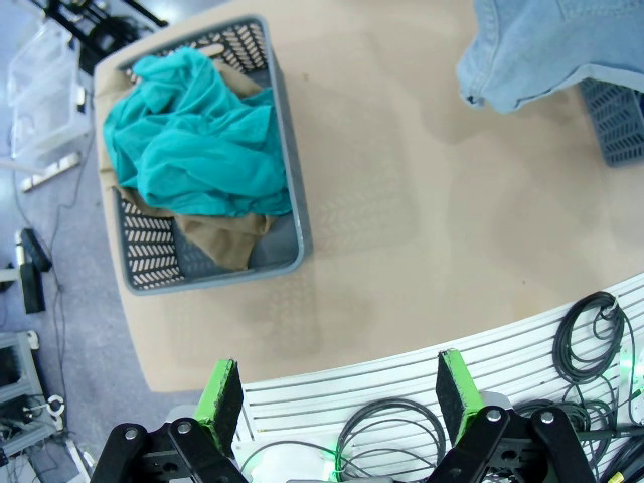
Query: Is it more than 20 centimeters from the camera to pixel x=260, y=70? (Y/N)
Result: Y
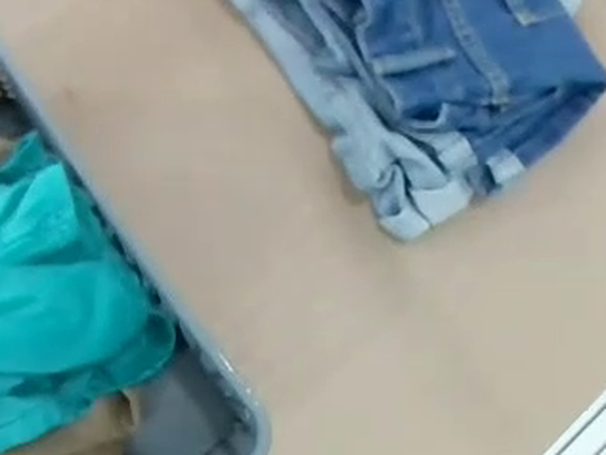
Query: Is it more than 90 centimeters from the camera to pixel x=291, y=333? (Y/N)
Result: N
